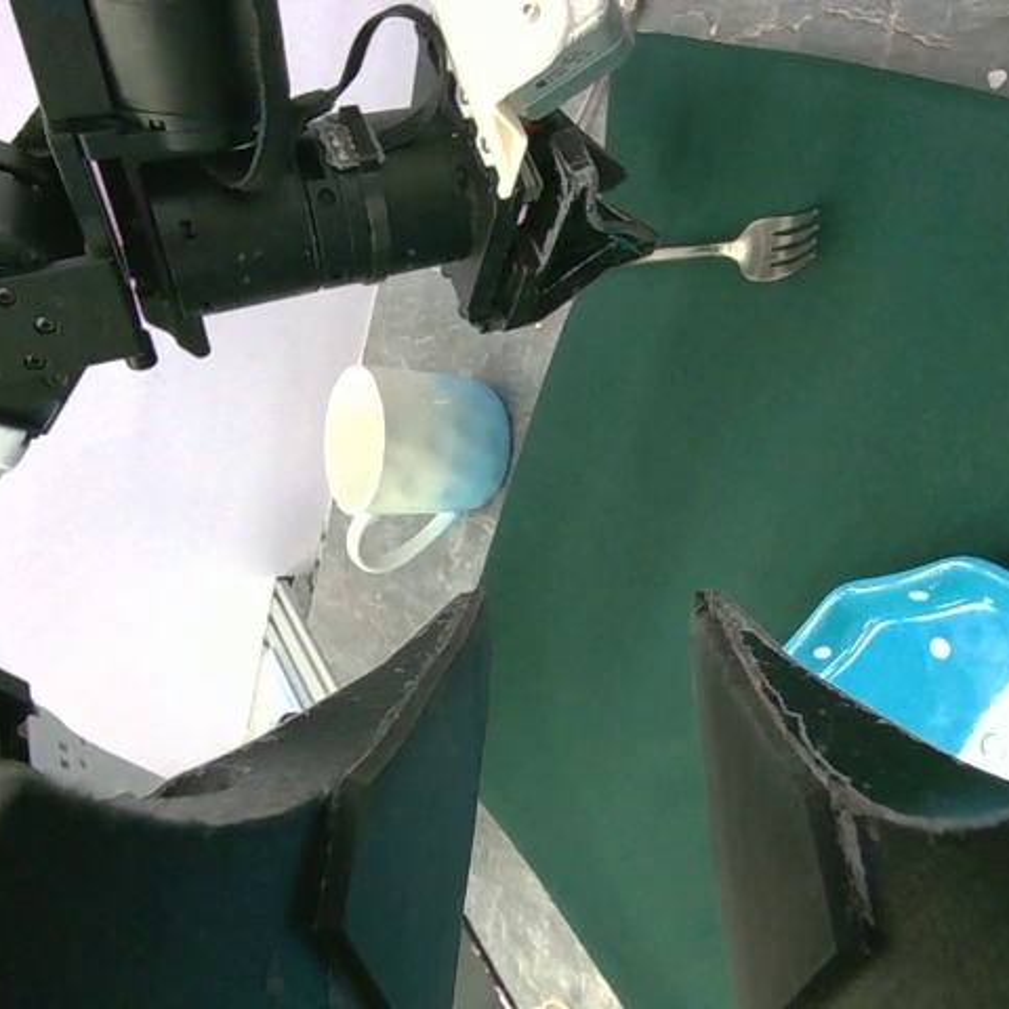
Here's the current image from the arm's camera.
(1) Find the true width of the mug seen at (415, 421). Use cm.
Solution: About 11.1 cm.
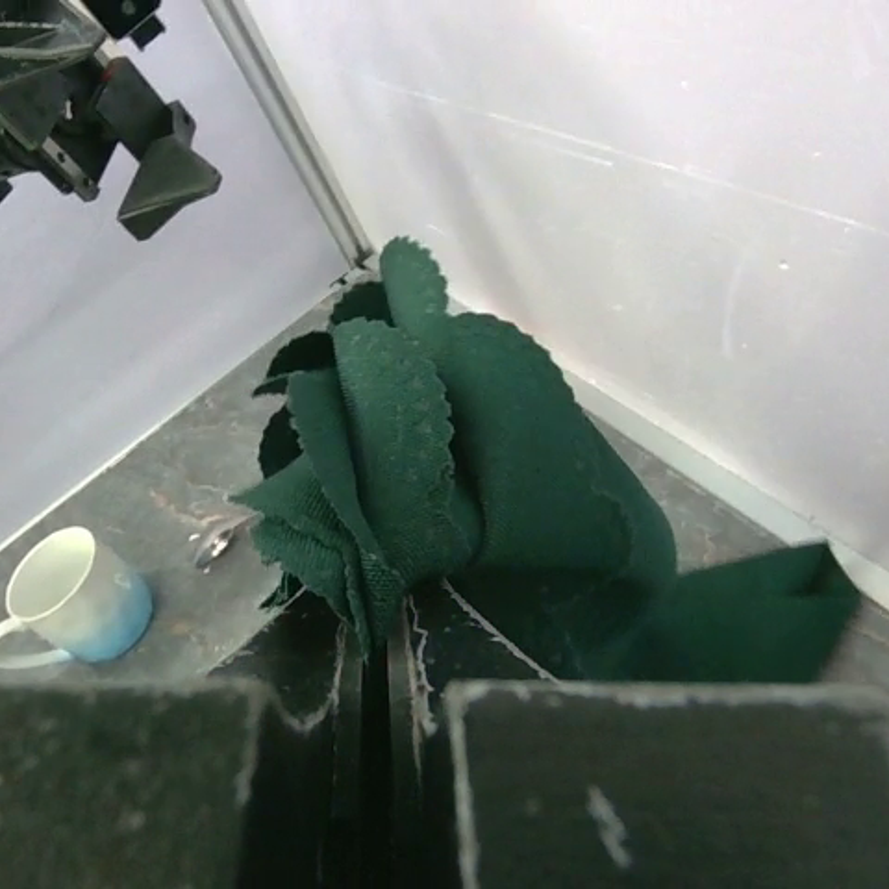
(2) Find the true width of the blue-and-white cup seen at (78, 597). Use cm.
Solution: About 13.2 cm.
